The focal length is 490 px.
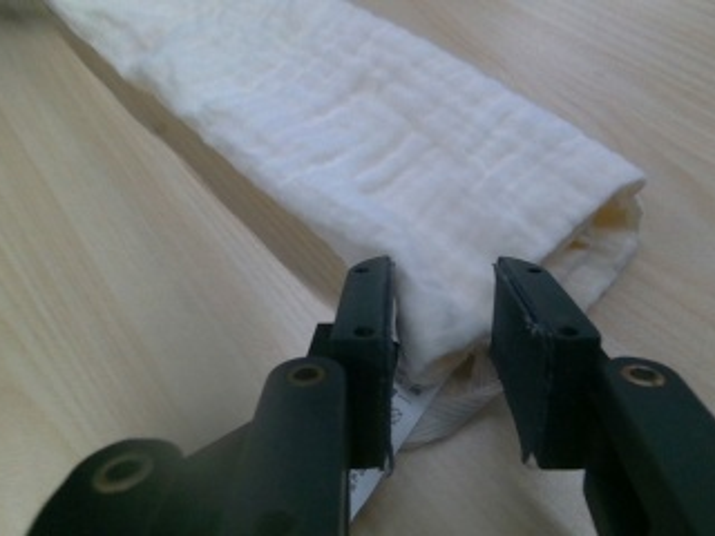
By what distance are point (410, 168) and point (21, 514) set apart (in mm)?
123

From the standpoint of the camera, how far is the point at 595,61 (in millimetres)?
168

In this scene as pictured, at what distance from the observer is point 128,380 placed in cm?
13.4

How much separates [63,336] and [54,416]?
0.078 feet

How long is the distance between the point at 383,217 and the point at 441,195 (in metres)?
0.01

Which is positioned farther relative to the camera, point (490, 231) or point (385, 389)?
point (490, 231)

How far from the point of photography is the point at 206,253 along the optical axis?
6.00 inches

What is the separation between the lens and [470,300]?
0.10 meters

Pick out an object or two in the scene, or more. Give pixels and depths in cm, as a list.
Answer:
- cloth (376,123): 13.5 cm

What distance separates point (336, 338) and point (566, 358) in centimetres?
3.4

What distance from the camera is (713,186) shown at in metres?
0.13

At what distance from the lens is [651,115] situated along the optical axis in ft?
0.49

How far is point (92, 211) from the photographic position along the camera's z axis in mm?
170

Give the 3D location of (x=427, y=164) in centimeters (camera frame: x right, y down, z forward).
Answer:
(1.8, -2.6, 12.0)

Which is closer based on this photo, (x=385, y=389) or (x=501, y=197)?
(x=385, y=389)

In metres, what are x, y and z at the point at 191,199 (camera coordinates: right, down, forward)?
(-0.054, -0.022, 0.165)

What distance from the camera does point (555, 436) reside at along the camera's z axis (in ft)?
0.23

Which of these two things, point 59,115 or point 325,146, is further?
point 59,115
